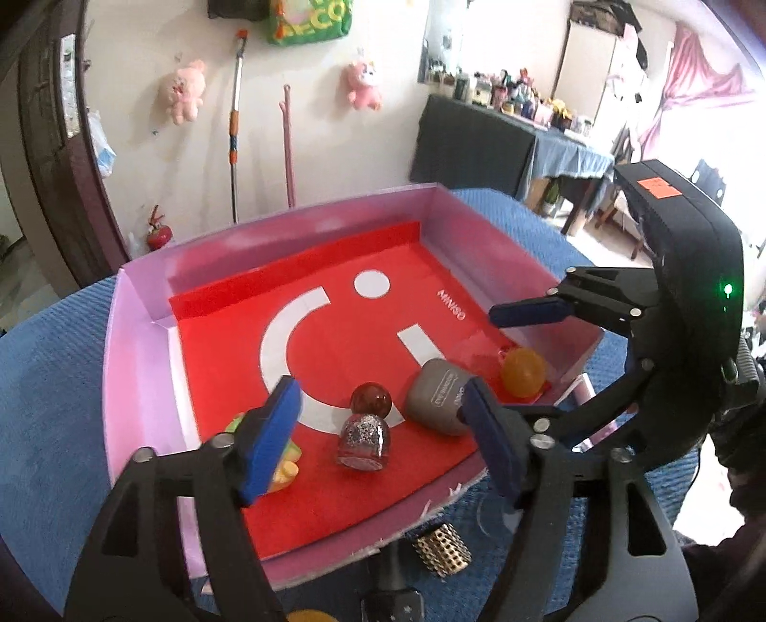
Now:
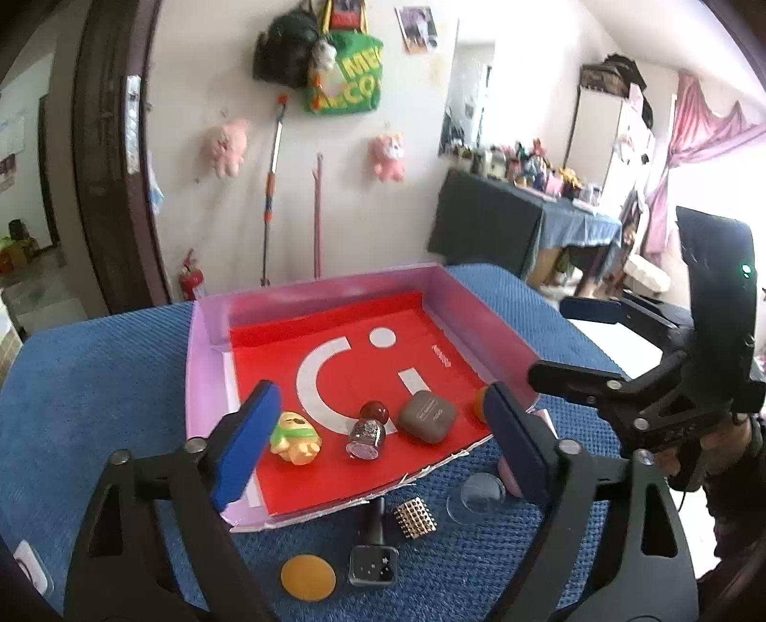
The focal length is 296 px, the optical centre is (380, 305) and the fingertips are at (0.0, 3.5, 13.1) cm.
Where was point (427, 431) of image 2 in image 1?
[446, 421]
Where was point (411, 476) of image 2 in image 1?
[436, 504]
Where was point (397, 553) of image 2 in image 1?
[422, 598]
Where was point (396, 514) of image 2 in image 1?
[416, 547]
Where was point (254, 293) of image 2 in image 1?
[201, 241]
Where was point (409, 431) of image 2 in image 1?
[420, 421]
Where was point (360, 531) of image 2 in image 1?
[371, 572]
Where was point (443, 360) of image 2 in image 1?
[454, 310]
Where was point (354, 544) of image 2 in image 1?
[367, 592]
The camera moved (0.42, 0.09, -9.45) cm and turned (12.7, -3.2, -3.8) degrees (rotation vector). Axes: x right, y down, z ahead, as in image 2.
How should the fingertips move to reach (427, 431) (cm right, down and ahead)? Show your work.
Same point in image 1: (446, 421)
Lens distortion: small
With the camera's turn undone = (446, 421) rotated by (-12.7, 3.2, 3.8) degrees = (462, 514)
Disparity in y = 514 - 431 = 83 px
Pixels from centre = 514 - 305 = 209 px
Depth = (focal length * move down - pixels from centre * move ahead) / disparity = (296 * 0.09 - 209 * (-9.45)) / 83 = (26.64 - (-1975.05)) / 83 = 2001.69 / 83 = 24.1 cm
Right of the camera ≈ 4.1 cm
Down from the camera ≈ 11.1 cm
From the fingertips = (right, down, depth) - fingertips = (4.1, 11.1, 24.1) - (0.0, 3.5, 13.1) = (4.1, 7.6, 11.0) cm
Between the fingers? no
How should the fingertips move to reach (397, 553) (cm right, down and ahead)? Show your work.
Same point in image 1: (422, 598)
Lens distortion: too large to triangulate
Depth by eye ≈ 15.3 cm
Right of the camera ≈ 1.2 cm
Down from the camera ≈ 17.5 cm
From the fingertips = (right, down, depth) - fingertips = (1.2, 17.5, 15.3) - (0.0, 3.5, 13.1) = (1.2, 14.0, 2.2) cm
Between the fingers? no
